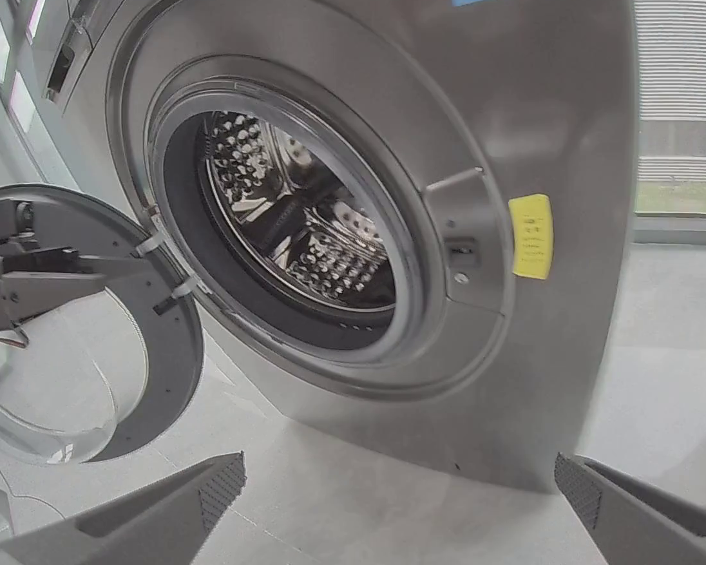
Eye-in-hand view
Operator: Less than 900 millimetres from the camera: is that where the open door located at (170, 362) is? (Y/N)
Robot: Y
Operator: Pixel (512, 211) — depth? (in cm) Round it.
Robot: approximately 16 centimetres
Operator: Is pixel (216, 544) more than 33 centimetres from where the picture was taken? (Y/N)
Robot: Y
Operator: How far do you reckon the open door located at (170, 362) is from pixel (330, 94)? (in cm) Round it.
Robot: approximately 45 centimetres
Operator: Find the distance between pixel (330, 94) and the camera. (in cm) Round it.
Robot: approximately 18 centimetres
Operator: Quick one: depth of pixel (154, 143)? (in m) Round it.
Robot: approximately 0.28 metres
